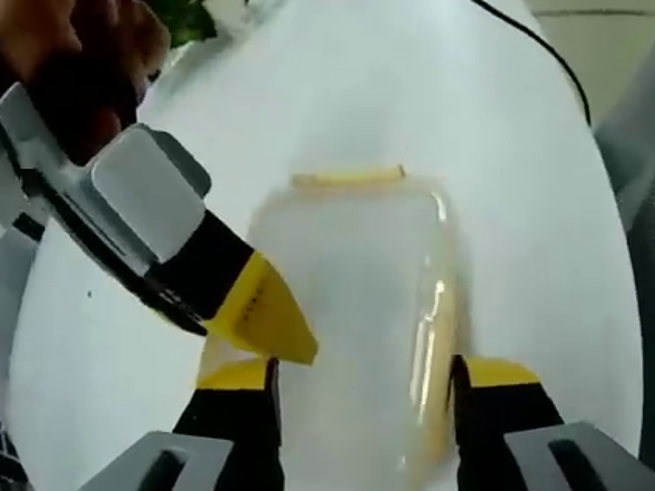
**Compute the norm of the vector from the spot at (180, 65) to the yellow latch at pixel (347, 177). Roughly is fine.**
It's about 0.69 meters.

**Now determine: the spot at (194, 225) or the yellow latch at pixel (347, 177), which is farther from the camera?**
Probably the yellow latch at pixel (347, 177).

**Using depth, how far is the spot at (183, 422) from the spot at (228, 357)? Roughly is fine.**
Around 0.17 meters, point to point.

